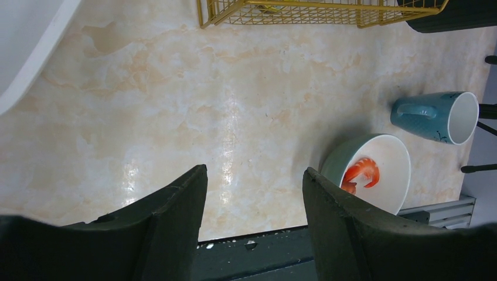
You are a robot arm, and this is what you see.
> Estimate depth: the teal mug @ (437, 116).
Looks like 377 millimeters.
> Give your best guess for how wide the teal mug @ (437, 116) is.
73 millimeters or so.
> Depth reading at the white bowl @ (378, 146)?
Somewhere near 406 millimeters.
